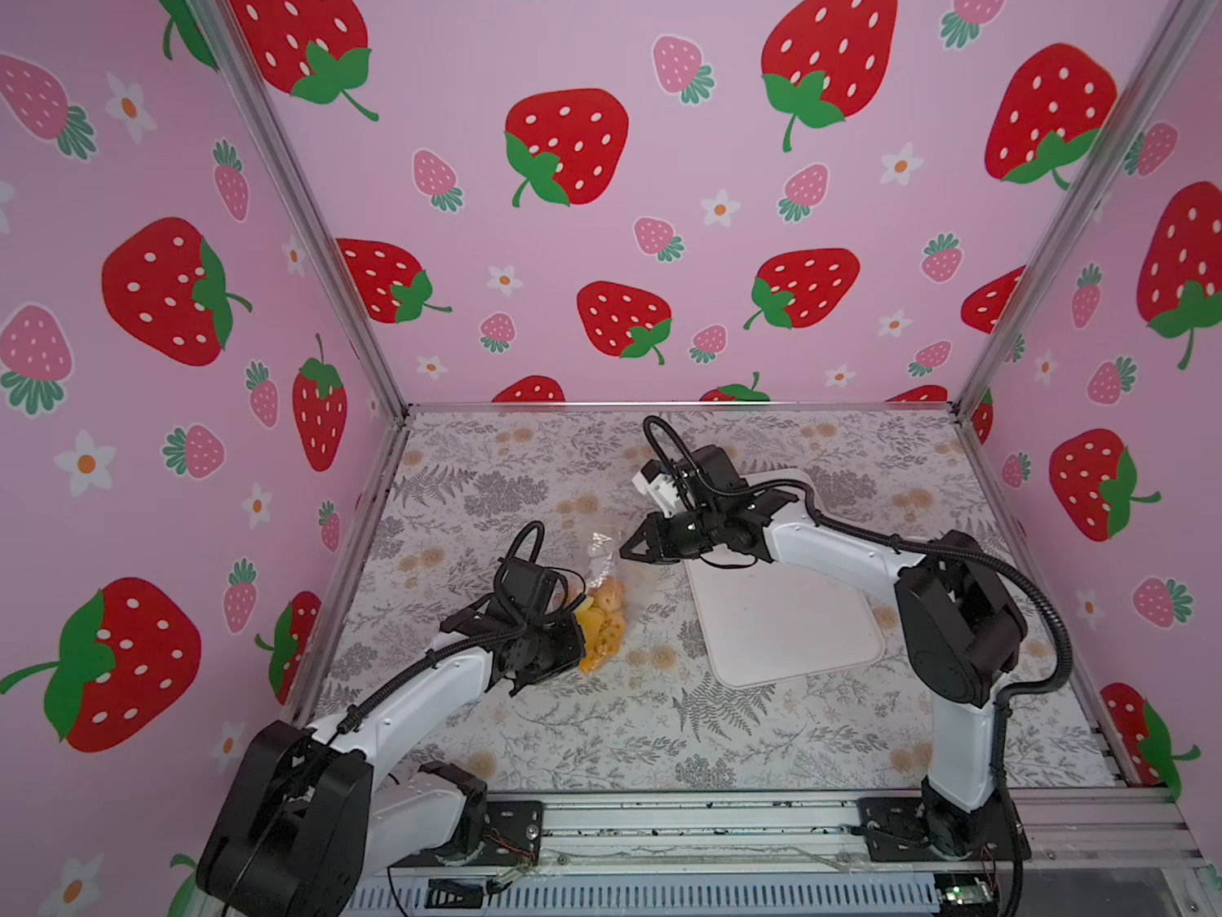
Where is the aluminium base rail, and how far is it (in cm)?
(1093, 852), 74.4 cm
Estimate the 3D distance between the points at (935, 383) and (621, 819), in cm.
100.3
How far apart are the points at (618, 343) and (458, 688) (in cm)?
76.3
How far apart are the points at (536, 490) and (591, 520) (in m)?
0.132
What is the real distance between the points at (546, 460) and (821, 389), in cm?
59.2
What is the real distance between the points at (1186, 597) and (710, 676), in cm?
62.1
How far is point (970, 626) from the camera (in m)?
0.531
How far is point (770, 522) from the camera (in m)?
0.667
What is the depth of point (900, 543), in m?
0.549
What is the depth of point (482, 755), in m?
0.822
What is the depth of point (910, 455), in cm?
116.4
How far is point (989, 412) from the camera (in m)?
1.205
